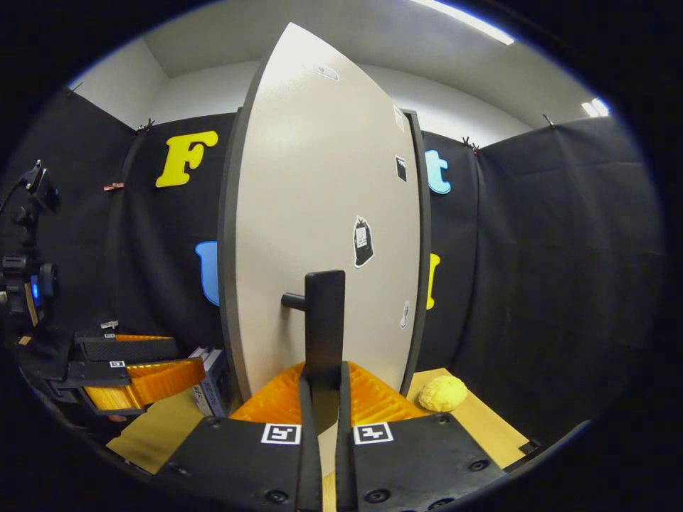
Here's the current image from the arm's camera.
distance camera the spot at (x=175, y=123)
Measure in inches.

Somewhere near 27.7 inches.

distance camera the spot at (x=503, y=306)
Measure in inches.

Somewhere near 32.1 inches.

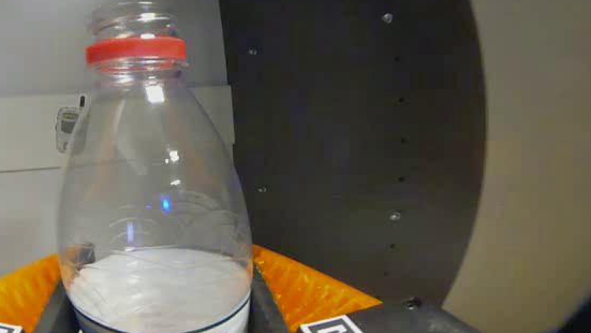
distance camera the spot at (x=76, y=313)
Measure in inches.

Somewhere near 3.5 inches.

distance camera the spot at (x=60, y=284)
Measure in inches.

Somewhere near 3.8 inches.

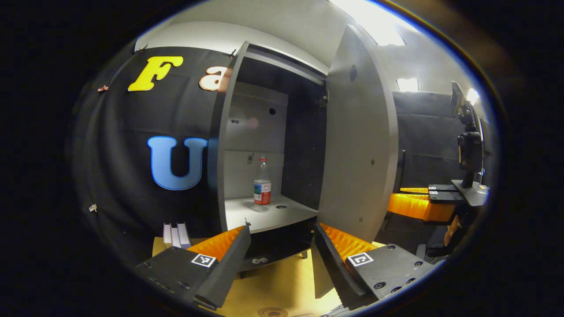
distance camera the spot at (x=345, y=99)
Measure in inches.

Somewhere near 15.8 inches.

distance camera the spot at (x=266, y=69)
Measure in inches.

Somewhere near 15.9 inches.

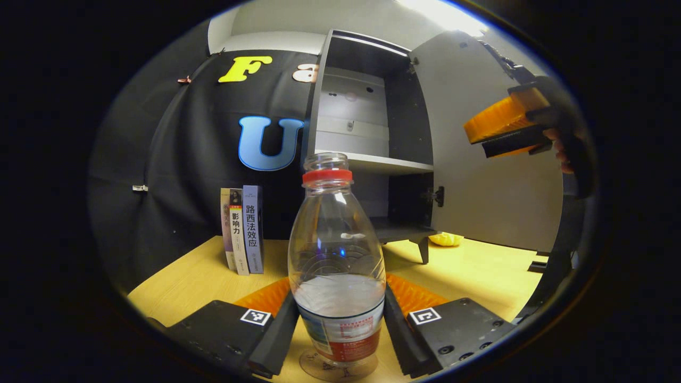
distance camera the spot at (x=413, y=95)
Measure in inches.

Somewhere near 19.9 inches.

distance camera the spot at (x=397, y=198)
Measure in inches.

Somewhere near 25.5 inches.

